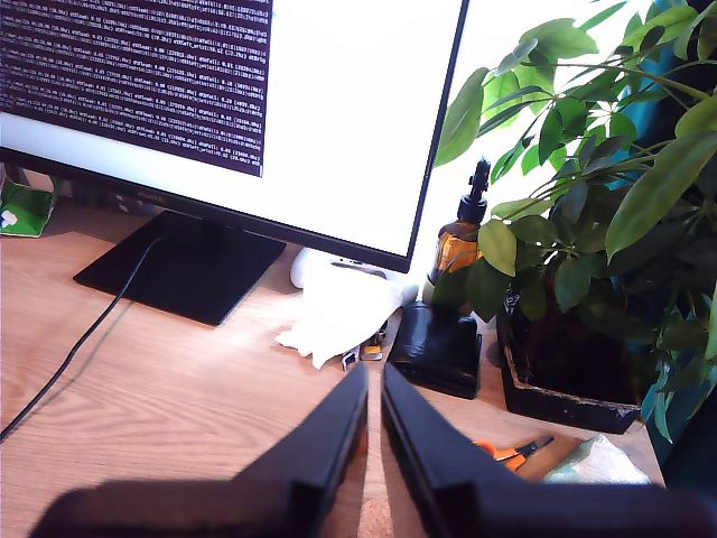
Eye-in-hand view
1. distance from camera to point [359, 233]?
48.3 cm.
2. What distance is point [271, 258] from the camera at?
66.1 cm.
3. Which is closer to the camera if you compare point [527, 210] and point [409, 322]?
Point [527, 210].
